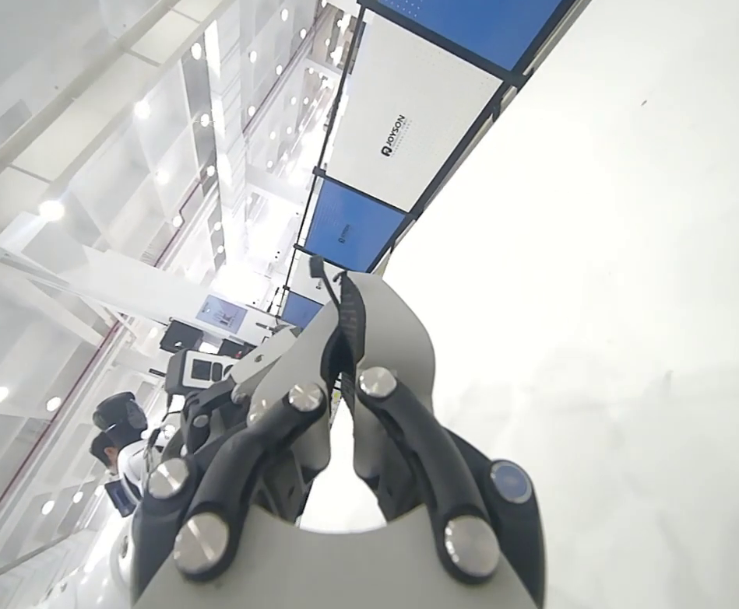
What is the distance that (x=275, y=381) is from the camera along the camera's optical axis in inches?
3.74

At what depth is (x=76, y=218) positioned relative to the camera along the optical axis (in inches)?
179.29

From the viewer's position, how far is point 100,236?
5020 mm

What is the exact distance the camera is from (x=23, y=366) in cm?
476.9

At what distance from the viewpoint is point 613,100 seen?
0.254 metres

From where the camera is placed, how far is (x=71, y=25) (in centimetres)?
404.1

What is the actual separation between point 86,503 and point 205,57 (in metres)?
7.722

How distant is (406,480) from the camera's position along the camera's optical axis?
3.10 inches

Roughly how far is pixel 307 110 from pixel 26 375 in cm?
653.5

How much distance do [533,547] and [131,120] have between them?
6464mm

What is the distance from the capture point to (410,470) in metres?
0.077

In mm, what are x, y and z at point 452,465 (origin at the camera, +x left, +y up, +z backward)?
(-17, -32, -71)

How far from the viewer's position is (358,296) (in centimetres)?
11.1

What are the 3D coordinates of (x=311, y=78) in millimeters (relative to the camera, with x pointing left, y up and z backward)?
(1133, 4434, -6814)

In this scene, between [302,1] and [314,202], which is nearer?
[314,202]

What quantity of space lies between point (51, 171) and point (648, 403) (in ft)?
18.456

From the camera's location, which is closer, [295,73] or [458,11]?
[458,11]

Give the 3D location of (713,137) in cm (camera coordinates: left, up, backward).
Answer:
(-15.9, 7.7, -17.2)

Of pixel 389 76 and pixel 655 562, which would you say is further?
pixel 389 76

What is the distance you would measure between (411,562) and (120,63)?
6.364 metres

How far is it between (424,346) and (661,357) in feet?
0.378

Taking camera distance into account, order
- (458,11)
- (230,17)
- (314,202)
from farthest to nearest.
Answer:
(230,17), (314,202), (458,11)

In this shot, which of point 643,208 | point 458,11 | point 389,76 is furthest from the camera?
point 389,76
